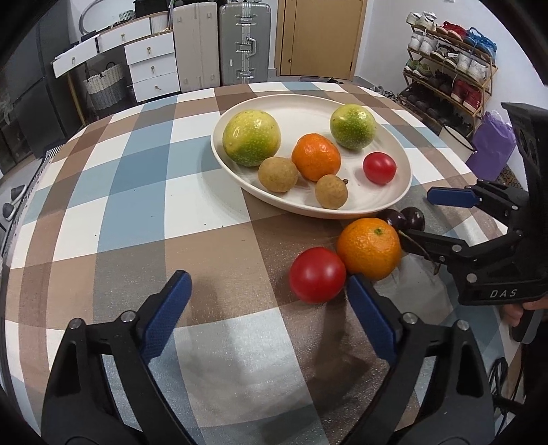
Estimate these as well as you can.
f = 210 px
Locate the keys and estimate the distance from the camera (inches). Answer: No keys in view, so I can't say.
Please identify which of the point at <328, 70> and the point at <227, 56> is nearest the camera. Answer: The point at <227, 56>
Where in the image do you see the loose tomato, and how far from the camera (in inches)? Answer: <317, 279>, 4.9 inches
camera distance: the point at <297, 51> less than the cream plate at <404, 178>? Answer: Nope
